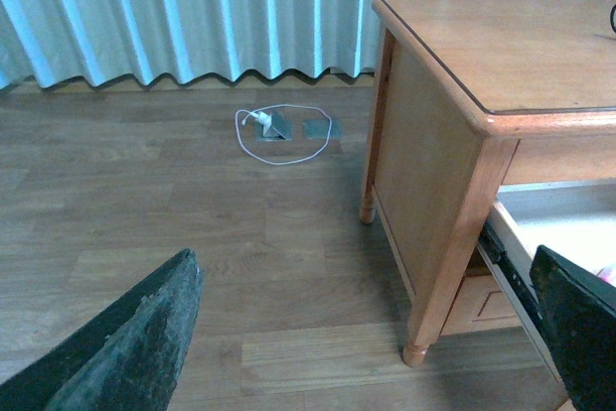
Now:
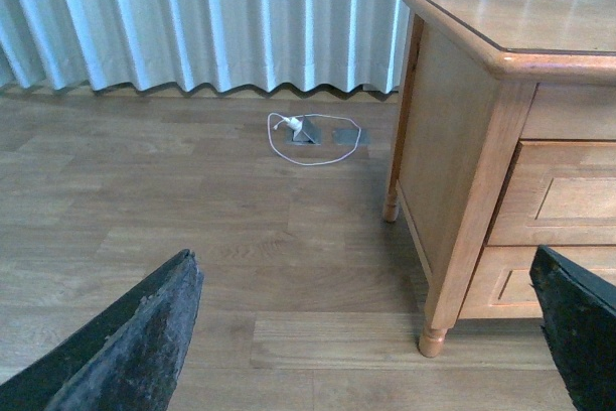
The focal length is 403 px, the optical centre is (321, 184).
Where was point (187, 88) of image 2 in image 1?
[146, 80]
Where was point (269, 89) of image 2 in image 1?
[233, 78]
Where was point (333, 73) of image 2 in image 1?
[299, 58]
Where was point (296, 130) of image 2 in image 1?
[265, 125]
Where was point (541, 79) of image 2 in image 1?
[523, 137]
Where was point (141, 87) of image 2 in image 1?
[94, 82]
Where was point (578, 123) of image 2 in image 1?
[557, 169]
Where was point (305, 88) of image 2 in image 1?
[271, 75]
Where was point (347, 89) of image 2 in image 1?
[315, 74]
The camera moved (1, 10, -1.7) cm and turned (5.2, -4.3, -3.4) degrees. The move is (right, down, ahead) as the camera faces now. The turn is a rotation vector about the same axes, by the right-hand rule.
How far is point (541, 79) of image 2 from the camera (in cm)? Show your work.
Same point in image 1: (523, 137)
Lens distortion: small
Corrected for the turn = (523, 137) rotated by (-5.2, 4.3, 3.4) degrees = (563, 186)
Parallax in y = 186 − 79 = 107 px
Pixels from centre = 186 − 184 = 2 px
Depth = (focal length × move down − pixels from centre × move ahead) ÷ parallax = (403 × 10 − 2 × (-1.7)) ÷ 107 = (4030 − (-3.4)) ÷ 107 = 4033.4 ÷ 107 = 37.7 cm
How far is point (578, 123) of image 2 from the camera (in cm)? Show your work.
Same point in image 1: (557, 169)
Lens distortion: small
Corrected for the turn = (557, 169) rotated by (-5.2, 4.3, 3.4) degrees = (600, 221)
Parallax in y = 221 − 123 = 98 px
Pixels from centre = 221 − 184 = 37 px
Depth = (focal length × move down − pixels from centre × move ahead) ÷ parallax = (403 × 10 − 37 × (-1.7)) ÷ 98 = (4030 − (-62.9)) ÷ 98 = 4092.9 ÷ 98 = 41.8 cm
